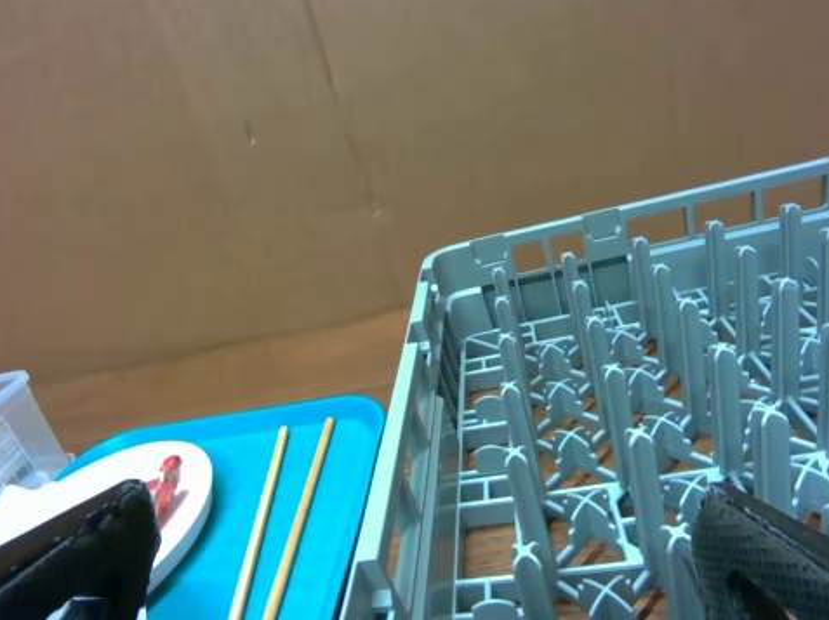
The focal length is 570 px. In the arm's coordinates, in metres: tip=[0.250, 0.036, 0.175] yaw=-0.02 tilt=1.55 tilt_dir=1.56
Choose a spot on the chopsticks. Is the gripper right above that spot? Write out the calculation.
Chopsticks: at (296, 537)
Going straight down, the gripper lands: below the picture
Error right in the picture ≈ -0.138 m
Error up in the picture ≈ 0.186 m
Picture right, in the arm's axes = (cos(yaw), sin(yaw)) = (cos(-0.02), sin(-0.02)) = (1.000, -0.020)
Picture up, in the arm's axes = (-sin(yaw), cos(yaw)) = (0.020, 1.000)
Move = error right × picture right + error up × picture up = -0.138 × (1.000, -0.020) + 0.186 × (0.020, 1.000) = (-0.134, 0.189) m
Goal = tip + move = (0.250, 0.036) + (-0.134, 0.189) = (0.116, 0.225) m
Length of the move = √((-0.134)² + 0.189²) = 0.232 m
Lined up (within 0.02 m)? 0.232 ≥ 0.02, so no
